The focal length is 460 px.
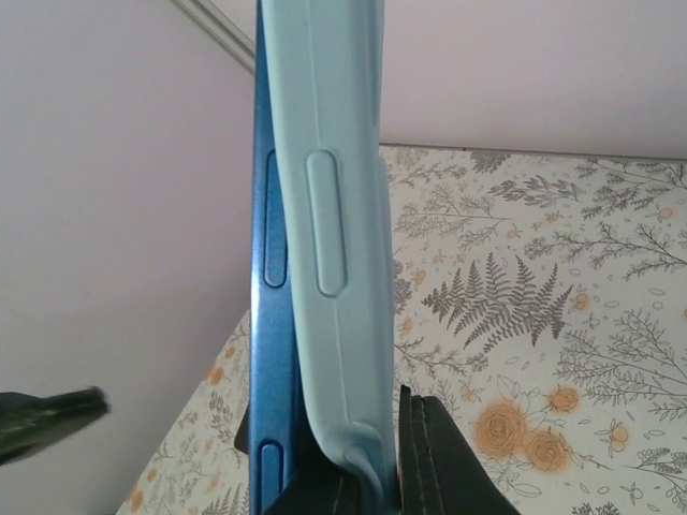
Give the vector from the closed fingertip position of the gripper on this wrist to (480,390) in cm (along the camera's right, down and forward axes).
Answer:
(10.7, 7.8, 29.0)

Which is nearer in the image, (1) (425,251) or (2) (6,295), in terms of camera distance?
(1) (425,251)

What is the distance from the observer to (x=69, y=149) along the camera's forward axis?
2.055ft

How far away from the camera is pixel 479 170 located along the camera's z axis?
52.8 centimetres

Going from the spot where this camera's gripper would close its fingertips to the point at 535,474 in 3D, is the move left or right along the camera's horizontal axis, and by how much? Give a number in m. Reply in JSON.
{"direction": "right", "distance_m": 0.128}

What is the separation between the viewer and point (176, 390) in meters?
0.775

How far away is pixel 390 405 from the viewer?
0.209 feet

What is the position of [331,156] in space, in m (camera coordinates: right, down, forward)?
(-0.001, -0.012, 0.056)

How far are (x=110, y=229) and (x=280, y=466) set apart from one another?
0.684 meters

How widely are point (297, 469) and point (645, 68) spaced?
37.0 centimetres

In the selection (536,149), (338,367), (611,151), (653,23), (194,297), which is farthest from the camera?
(194,297)

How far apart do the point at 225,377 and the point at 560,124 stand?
1.795 feet

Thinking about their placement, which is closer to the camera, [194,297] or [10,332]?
[10,332]

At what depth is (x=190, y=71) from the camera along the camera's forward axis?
2.220 ft

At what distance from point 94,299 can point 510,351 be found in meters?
0.579

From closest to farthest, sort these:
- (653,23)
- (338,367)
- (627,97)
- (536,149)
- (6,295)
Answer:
(338,367)
(653,23)
(627,97)
(536,149)
(6,295)

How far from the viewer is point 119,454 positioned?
75.2cm

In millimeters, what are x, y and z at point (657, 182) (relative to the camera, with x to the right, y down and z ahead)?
(263, -63, 364)

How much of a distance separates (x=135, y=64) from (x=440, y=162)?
0.429 meters

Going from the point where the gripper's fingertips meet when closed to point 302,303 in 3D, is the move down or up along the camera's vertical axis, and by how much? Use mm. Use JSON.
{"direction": "up", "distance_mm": 29}

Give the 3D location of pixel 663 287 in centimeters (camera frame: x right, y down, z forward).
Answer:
(23.7, 2.2, 32.0)

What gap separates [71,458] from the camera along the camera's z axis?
71.7 centimetres

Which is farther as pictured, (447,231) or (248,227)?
(248,227)

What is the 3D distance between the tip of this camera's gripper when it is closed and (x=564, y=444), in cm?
28.5

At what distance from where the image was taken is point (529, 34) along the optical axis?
1.154 feet

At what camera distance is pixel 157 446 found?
30.75 inches

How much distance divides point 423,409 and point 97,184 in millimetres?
678
